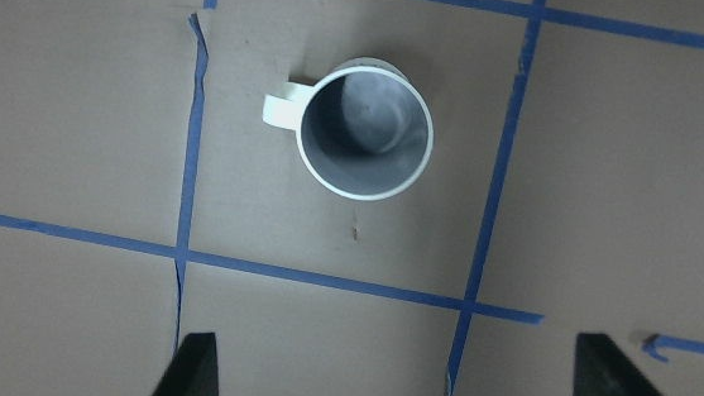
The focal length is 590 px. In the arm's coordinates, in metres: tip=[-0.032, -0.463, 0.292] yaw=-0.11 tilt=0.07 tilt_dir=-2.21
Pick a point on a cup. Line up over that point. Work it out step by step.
Cup: at (365, 132)
Where the gripper would land: (377, 143)
Error right in the picture ≈ -0.009 m
Error up in the picture ≈ 0.009 m
Picture right, in the arm's axes = (cos(yaw), sin(yaw)) = (cos(-0.11), sin(-0.11)) = (0.994, -0.110)
Picture up, in the arm's axes = (-sin(yaw), cos(yaw)) = (0.110, 0.994)
Move = error right · picture right + error up · picture up = -0.009 · (0.994, -0.110) + 0.009 · (0.110, 0.994) = (-0.008, 0.010) m
Target = tip + move = (-0.032, -0.463) + (-0.008, 0.010) = (-0.040, -0.453) m
Length of the move = √((-0.008)² + 0.010²) = 0.013 m
Lined up before moving (within 0.02 m)? 0.013 < 0.02, so yes
